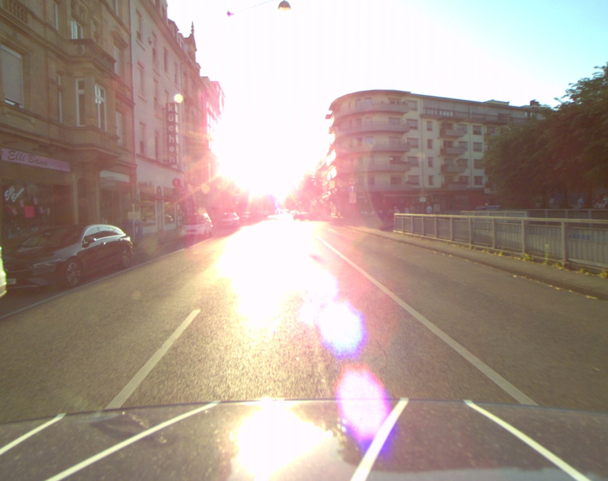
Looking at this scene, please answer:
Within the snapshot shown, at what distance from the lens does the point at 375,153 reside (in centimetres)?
5262

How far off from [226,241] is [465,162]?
52.2 meters

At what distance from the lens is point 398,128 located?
170 feet

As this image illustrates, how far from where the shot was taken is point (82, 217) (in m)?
16.8

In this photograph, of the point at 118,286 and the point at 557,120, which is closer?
the point at 118,286

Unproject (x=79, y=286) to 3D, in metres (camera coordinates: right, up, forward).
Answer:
(-5.52, -1.11, 8.71)

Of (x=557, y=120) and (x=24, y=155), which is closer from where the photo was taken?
(x=24, y=155)

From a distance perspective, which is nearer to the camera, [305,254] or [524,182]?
[305,254]

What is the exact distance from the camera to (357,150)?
52.2m

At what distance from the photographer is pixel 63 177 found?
14.4 metres

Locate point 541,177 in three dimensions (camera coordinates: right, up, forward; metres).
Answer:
(14.28, 3.87, 22.90)

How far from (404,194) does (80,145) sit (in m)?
45.8

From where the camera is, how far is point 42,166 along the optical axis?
13140 millimetres

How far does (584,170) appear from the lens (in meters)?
21.0

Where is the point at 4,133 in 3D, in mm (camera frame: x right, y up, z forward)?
(-9750, 3485, 11051)

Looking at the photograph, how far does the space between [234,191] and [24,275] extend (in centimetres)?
6014

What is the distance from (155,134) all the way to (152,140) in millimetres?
737

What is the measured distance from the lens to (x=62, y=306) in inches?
269

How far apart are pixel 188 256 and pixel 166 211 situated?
694 inches

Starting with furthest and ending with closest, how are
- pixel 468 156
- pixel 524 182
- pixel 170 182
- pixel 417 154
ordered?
1. pixel 468 156
2. pixel 417 154
3. pixel 170 182
4. pixel 524 182

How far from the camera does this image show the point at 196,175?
124 feet

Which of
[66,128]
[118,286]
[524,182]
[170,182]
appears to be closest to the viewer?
[118,286]

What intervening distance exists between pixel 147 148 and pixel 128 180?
409 cm
